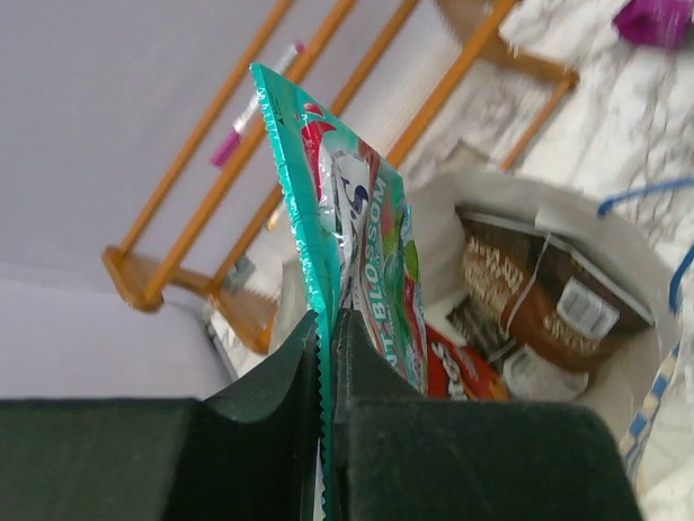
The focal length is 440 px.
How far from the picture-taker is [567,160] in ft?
1.755

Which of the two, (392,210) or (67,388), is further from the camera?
(67,388)

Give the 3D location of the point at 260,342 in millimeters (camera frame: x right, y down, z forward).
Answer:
(-99, 94, 508)

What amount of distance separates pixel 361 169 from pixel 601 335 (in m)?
0.253

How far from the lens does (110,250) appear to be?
18.71 inches

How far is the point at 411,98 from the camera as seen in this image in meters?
0.599

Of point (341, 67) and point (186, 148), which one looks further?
point (341, 67)

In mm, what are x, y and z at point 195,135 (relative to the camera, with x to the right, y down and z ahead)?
(-158, -130, 463)

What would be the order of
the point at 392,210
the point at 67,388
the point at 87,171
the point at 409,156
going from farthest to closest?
the point at 409,156 > the point at 87,171 > the point at 67,388 > the point at 392,210

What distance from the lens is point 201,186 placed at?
1.493 ft

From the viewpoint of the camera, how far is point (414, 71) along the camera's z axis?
1.954 feet

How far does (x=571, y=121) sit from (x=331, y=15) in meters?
0.335

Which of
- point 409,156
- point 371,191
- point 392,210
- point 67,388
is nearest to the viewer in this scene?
point 371,191

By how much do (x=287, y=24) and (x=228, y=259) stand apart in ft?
0.954

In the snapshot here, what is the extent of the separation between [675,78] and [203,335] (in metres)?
0.790

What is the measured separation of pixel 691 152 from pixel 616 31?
171 millimetres

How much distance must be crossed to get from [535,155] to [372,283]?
47.9 cm

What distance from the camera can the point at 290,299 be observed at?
0.370m

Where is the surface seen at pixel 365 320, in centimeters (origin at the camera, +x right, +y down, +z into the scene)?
(0.6, 2.1, 15.2)

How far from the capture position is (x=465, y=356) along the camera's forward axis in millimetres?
444

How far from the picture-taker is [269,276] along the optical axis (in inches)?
21.68

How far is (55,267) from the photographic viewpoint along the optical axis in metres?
0.638

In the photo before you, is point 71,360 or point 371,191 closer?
point 371,191
